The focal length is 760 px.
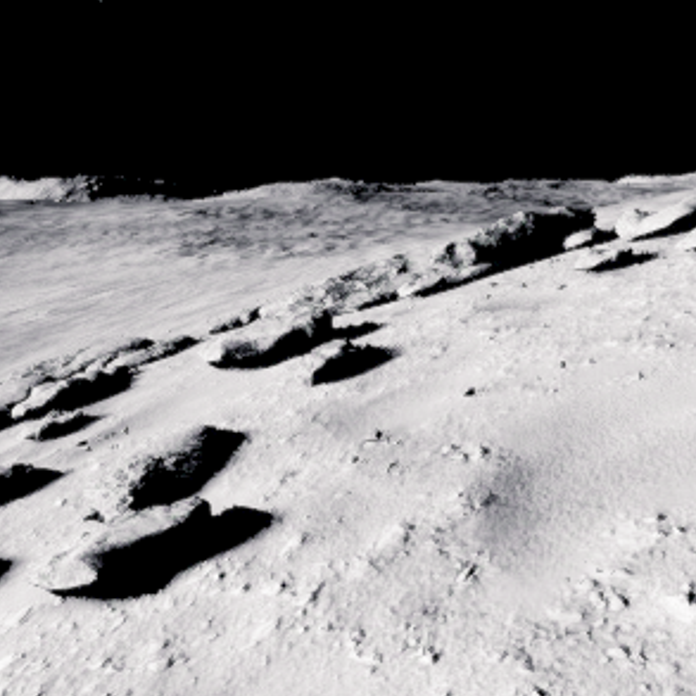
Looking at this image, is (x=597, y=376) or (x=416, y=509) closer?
(x=416, y=509)

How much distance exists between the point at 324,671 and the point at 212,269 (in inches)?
1103

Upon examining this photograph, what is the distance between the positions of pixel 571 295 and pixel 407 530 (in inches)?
132

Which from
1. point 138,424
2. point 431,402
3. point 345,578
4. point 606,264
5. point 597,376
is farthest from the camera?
point 606,264

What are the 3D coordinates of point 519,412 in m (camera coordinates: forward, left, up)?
(3.66, -0.80, -0.27)

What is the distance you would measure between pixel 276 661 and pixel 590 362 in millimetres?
2344

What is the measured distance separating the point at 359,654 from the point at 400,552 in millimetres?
523

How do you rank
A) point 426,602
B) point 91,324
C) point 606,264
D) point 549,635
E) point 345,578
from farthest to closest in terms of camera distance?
point 91,324, point 606,264, point 345,578, point 426,602, point 549,635

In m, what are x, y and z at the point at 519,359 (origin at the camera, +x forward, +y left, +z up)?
(4.49, -0.99, -0.04)

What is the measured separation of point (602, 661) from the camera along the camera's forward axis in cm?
191

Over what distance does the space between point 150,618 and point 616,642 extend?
1.65 metres

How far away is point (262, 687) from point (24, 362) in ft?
42.9

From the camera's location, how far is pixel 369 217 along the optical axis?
217 ft

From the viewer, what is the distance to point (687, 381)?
3.33 meters

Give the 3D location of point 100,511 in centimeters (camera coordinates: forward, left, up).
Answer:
(405, 125, -79)

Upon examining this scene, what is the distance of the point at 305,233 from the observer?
50.5 meters

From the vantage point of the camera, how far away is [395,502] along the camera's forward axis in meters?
3.16

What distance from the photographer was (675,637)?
6.23 ft

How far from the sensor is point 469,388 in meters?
4.13

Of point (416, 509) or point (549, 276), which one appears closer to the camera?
point (416, 509)

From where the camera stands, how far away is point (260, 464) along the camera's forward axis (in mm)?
4201

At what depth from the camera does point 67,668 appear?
275 centimetres

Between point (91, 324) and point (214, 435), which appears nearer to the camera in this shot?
point (214, 435)
